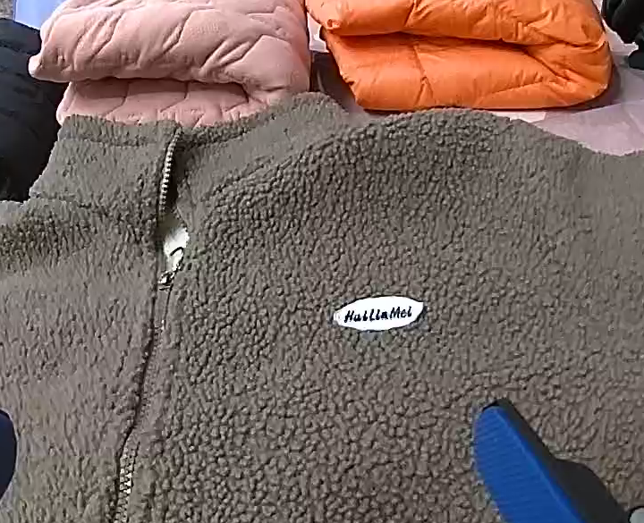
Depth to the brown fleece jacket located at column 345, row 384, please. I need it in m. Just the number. 0.232
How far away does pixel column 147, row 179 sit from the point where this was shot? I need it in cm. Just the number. 33.3
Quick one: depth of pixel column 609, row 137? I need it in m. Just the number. 0.356
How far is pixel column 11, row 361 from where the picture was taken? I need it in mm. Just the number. 265
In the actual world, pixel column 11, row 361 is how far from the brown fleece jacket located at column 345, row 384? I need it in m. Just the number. 0.183
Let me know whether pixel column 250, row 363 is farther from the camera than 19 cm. Yep.
